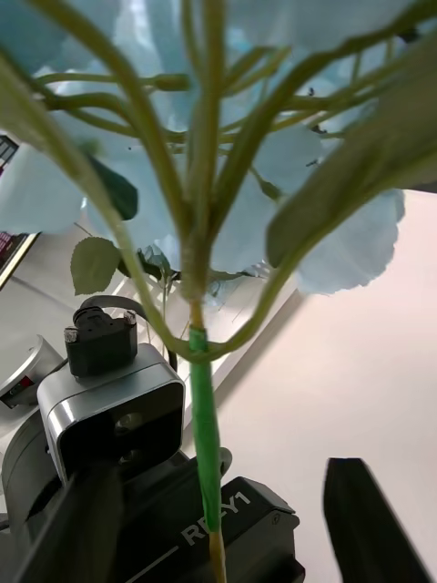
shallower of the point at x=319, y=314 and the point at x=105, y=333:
point at x=105, y=333
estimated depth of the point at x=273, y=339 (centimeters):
51
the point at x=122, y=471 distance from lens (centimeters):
13
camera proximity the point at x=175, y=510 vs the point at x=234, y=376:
point at x=175, y=510
